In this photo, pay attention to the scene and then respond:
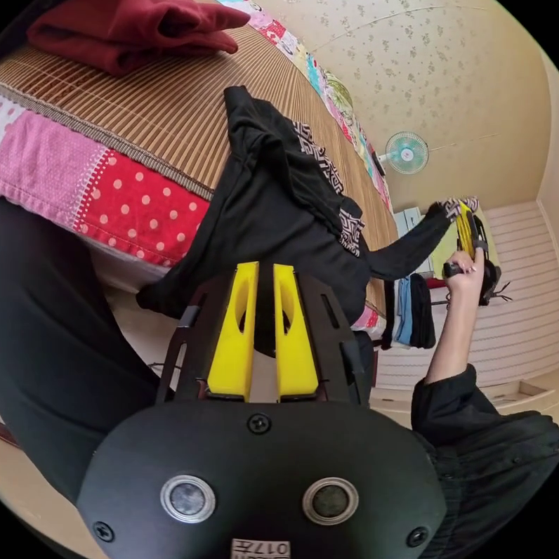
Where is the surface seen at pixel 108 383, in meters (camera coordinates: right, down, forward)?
(-0.146, 0.093, 0.117)

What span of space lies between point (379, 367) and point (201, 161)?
3.820 meters

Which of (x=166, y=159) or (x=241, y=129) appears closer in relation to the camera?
(x=166, y=159)

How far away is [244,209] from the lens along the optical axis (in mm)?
249

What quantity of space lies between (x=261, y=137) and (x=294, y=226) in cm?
15.5

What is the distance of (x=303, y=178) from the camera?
1.275ft

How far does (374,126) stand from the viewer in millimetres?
1564

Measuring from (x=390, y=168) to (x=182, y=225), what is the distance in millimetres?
2682

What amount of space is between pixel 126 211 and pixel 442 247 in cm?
333.2

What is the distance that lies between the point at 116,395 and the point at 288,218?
1.100 ft

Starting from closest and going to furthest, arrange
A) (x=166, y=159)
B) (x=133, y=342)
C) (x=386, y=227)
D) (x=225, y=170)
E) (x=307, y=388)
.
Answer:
(x=307, y=388) < (x=166, y=159) < (x=225, y=170) < (x=133, y=342) < (x=386, y=227)

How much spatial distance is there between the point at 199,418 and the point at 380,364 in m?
3.816

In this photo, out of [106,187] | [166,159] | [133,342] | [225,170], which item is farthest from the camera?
[133,342]

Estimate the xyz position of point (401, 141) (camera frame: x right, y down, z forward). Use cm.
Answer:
(121.9, -132.2, 143.7)

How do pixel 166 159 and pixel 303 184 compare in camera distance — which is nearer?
pixel 166 159

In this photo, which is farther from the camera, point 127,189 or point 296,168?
point 296,168

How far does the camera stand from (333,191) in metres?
0.508

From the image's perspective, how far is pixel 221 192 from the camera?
0.724 feet

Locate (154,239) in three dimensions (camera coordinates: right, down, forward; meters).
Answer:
(-0.135, -0.043, 0.186)

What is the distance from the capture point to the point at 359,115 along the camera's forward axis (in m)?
1.487

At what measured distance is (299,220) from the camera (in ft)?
1.149

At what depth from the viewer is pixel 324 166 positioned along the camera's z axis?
19.54 inches

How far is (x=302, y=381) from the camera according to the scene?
66 mm
